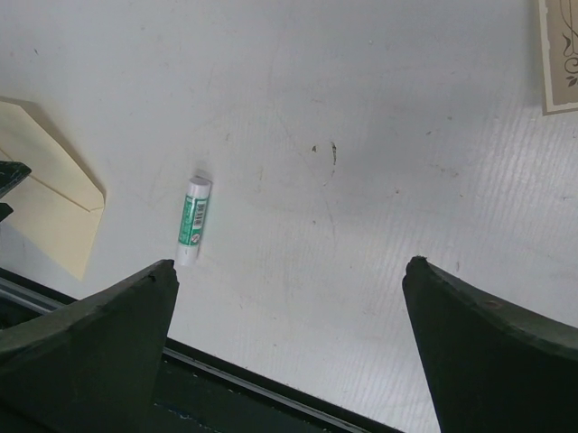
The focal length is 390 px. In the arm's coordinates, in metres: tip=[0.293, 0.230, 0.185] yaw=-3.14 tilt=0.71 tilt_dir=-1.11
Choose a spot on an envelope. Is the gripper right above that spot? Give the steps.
Envelope: at (57, 198)
Where the gripper would land: (369, 191)
Error right in the picture ≈ -0.346 m
Error up in the picture ≈ -0.030 m
Picture right, in the arm's axes = (cos(yaw), sin(yaw)) = (cos(-3.14), sin(-3.14)) = (-1.000, -0.002)
Picture up, in the arm's axes = (-sin(yaw), cos(yaw)) = (0.002, -1.000)
Move = error right × picture right + error up × picture up = -0.346 × (-1.000, -0.002) + (-0.030) × (0.002, -1.000) = (0.346, 0.031) m
Goal = tip + move = (0.293, 0.230) + (0.346, 0.031) = (0.639, 0.261) m
Distance to move = √(0.346² + 0.031²) = 0.347 m
Lined up (within 0.02 m)? 0.347 ≥ 0.02, so no
